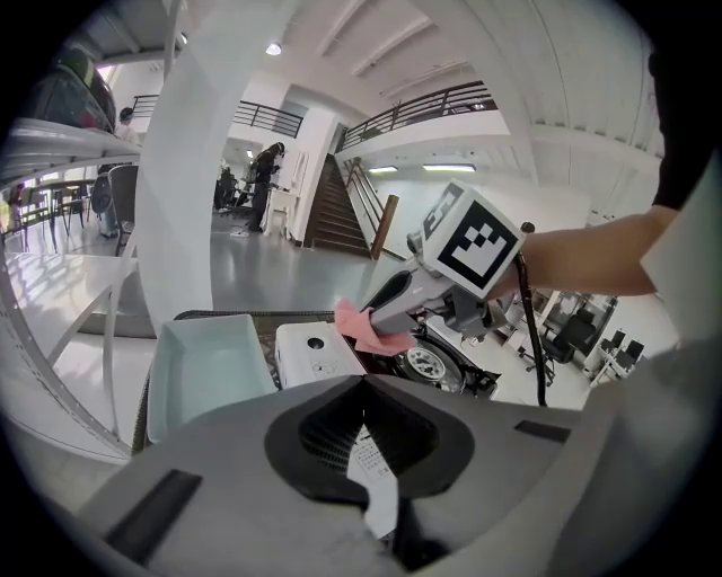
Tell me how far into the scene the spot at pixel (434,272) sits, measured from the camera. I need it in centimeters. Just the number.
14.9
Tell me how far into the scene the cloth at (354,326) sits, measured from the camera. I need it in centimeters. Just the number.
20.3
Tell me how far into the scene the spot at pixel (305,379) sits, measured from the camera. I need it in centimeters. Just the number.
16.7
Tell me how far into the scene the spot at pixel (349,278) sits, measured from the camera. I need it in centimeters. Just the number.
210.8
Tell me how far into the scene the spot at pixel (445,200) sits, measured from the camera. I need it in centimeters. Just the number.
13.8
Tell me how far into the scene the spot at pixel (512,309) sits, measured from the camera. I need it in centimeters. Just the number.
215.6
